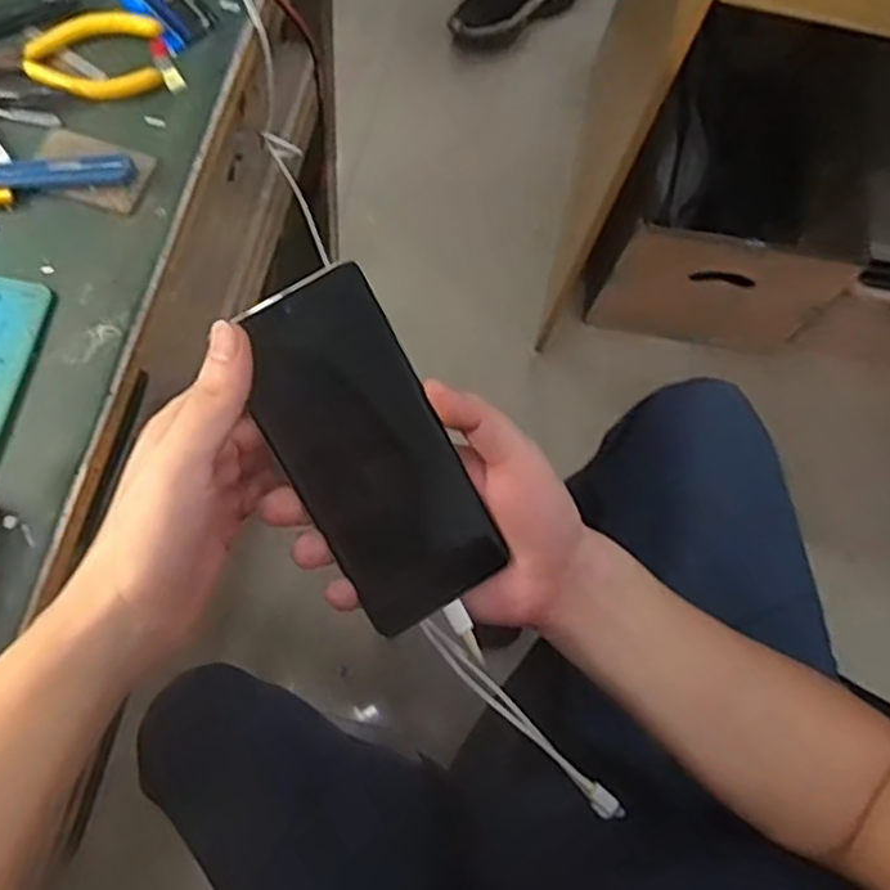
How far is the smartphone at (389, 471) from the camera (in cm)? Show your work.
Opposite edges: (280, 291), (446, 606)
Physical size across the view ≈ 16.3 cm
Size in the image = √((446 − 280)² + (606 − 291)²) = 356 px
Focal length ≈ 780 px
Distance = focal length × physical size / size in the image = 780 × 16.3 / 356 = 35.7 cm
